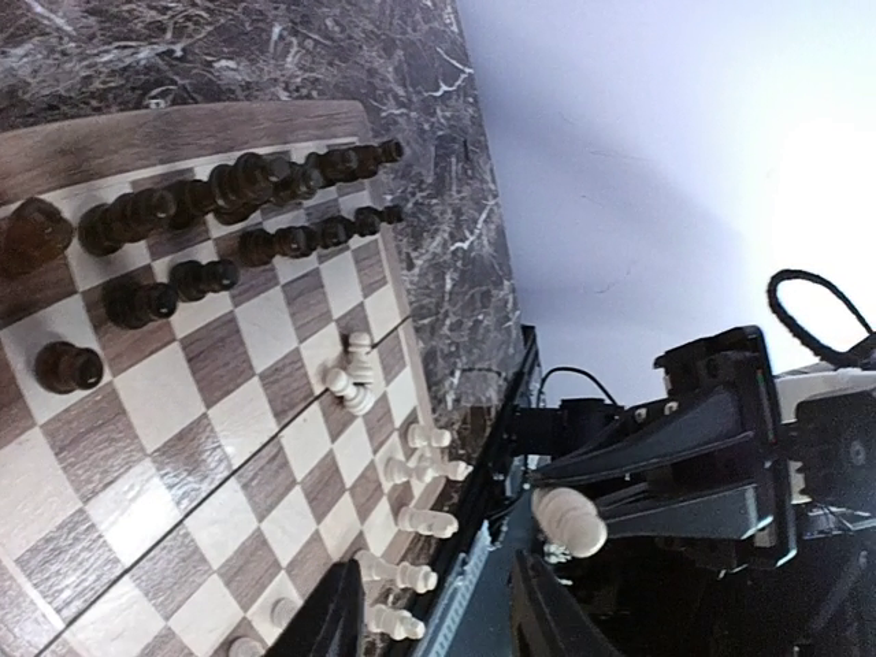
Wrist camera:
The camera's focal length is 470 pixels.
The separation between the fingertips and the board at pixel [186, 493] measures 10.8 cm.
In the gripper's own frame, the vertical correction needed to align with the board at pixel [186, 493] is 2.9 cm down.
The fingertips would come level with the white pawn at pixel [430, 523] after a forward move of 14.7 cm.
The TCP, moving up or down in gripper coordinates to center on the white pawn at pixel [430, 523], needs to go 14.1 cm down.
